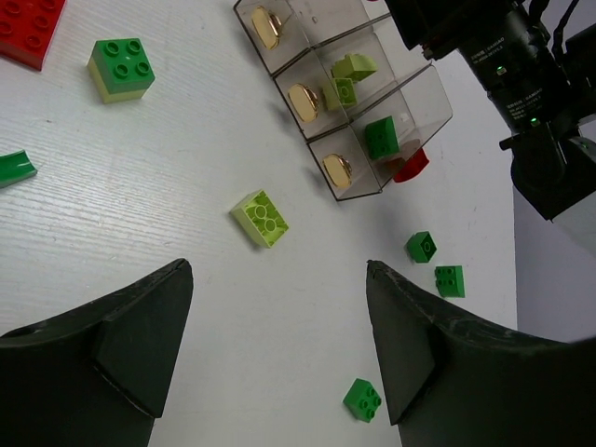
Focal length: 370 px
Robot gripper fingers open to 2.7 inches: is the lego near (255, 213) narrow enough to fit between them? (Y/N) Y
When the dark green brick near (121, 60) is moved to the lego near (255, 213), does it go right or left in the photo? Right
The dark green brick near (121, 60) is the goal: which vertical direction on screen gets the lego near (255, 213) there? Up
